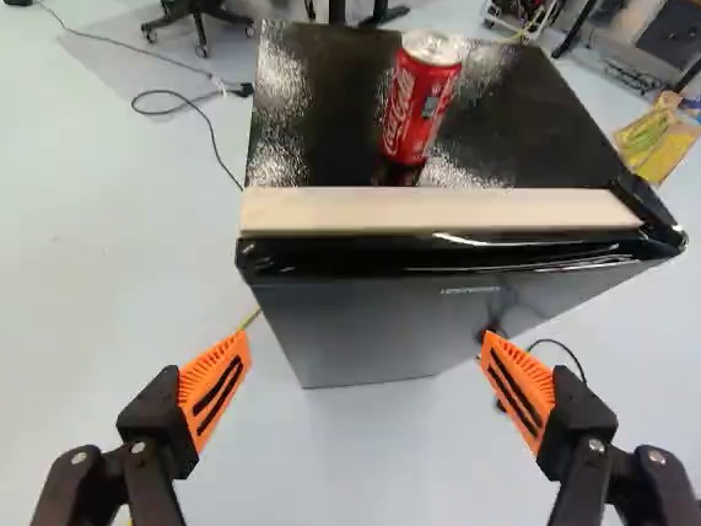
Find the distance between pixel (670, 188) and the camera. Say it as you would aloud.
one hundred sixty-five centimetres
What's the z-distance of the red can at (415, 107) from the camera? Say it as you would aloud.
twenty-eight centimetres
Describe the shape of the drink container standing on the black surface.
A cylinder
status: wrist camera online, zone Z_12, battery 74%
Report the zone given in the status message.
Z_12
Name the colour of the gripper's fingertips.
Orange
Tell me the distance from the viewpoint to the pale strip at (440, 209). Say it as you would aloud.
thirty-one centimetres
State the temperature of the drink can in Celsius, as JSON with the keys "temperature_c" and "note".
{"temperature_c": null, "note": "can't tell from the photo"}
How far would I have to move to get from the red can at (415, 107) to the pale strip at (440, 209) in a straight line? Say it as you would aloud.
ten centimetres
